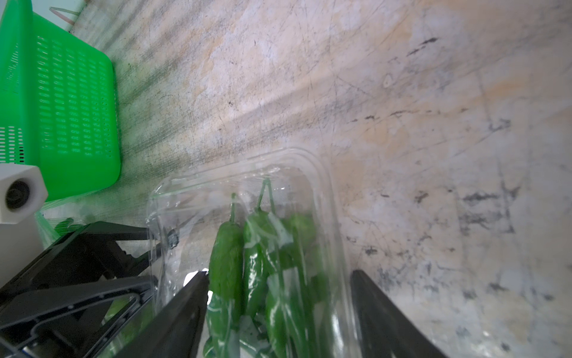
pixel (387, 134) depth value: 0.125 meters.
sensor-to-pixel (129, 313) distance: 0.144 meters.
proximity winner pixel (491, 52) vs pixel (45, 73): Pixel (491, 52).
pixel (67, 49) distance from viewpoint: 0.264 meters.
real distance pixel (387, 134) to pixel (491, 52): 0.058 meters.
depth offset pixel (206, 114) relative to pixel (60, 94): -0.038 meters.
